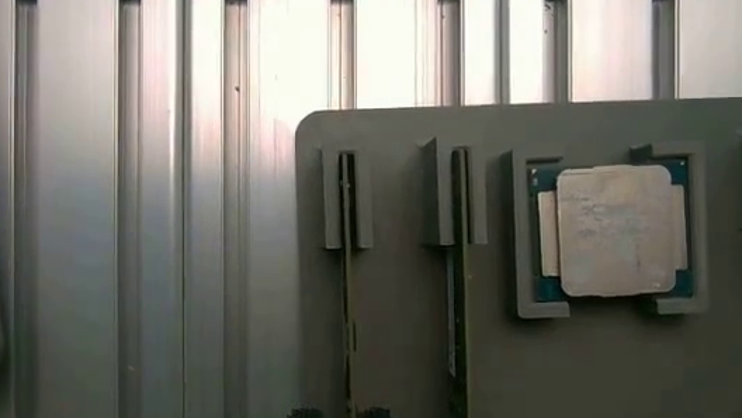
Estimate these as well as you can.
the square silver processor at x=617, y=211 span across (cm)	4.0
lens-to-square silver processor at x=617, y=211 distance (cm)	18.2
